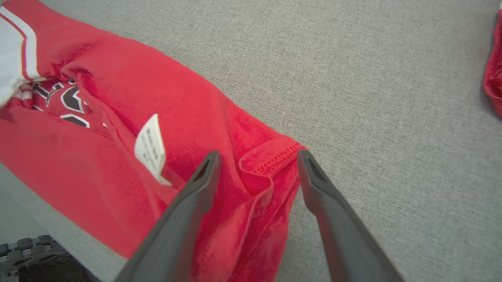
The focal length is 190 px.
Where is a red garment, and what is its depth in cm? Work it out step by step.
Pixel: (68, 137)
Opposite edges: (98, 239), (171, 58)
Apparent size = √((171 − 98)² + (239 − 58)²) = 195 px
Real size ≈ 14.9 cm
Distance = focal length × real size / apparent size = 190 × 14.9 / 195 = 14.5 cm
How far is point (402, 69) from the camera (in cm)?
15.3
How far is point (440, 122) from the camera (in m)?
0.136
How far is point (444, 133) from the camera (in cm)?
13.3
